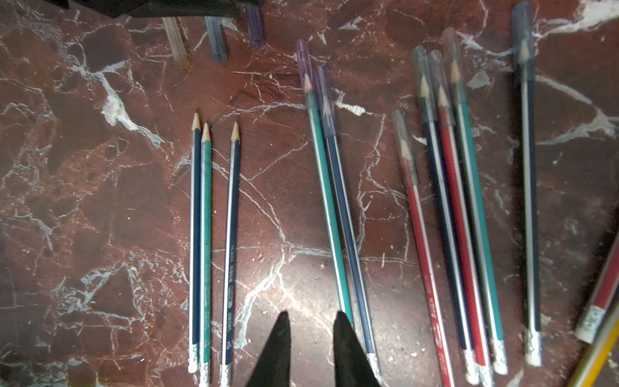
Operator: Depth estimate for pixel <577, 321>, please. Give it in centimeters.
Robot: About 14.2 centimeters from the camera.
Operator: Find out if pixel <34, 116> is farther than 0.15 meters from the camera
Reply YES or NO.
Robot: YES.
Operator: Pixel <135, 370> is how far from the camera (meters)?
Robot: That's 0.193 meters.
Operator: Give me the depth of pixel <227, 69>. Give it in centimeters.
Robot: The camera is 18.4 centimeters from pixel <227, 69>.
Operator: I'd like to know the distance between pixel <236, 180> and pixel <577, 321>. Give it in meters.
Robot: Somewhere around 0.232 meters.
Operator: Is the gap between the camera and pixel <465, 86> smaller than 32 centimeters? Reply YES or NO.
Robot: YES.
